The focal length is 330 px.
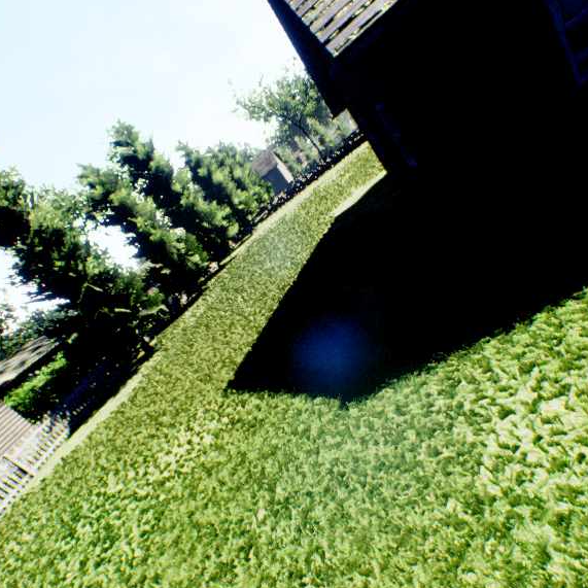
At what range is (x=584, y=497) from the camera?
2.00m

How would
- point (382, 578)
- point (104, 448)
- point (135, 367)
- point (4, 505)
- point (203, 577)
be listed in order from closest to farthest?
point (382, 578) < point (203, 577) < point (104, 448) < point (4, 505) < point (135, 367)

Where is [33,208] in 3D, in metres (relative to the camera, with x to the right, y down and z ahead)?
(-11.99, -3.94, 15.49)

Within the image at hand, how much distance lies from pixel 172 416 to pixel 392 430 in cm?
579

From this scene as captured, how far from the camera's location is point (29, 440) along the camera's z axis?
12.4 metres

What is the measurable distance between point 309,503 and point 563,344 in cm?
275

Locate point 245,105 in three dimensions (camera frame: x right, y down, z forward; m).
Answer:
(-9.52, -37.32, 65.56)

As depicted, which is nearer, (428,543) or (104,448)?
(428,543)

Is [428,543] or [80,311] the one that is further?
[80,311]

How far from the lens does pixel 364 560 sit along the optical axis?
2.53 m

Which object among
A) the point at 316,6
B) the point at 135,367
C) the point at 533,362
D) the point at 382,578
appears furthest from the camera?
the point at 135,367

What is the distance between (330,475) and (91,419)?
13595 mm

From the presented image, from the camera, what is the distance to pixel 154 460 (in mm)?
6216

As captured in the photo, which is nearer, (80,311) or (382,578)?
(382,578)

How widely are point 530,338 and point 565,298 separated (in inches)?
22.4

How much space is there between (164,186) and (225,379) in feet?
81.8

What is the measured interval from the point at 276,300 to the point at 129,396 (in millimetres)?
7107

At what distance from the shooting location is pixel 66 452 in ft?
38.2

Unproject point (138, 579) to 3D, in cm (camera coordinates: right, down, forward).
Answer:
(-185, 339, 396)

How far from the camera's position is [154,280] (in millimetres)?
22565

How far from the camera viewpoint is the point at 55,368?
19.8 m

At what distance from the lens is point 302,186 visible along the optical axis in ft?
131

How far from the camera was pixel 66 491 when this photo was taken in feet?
26.7
